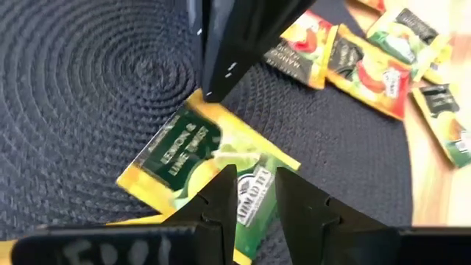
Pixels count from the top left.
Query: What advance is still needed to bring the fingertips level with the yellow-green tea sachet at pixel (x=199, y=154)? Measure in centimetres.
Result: About 2.3 centimetres.
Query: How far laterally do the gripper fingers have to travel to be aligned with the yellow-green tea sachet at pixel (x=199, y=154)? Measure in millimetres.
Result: About 31 millimetres to the left.
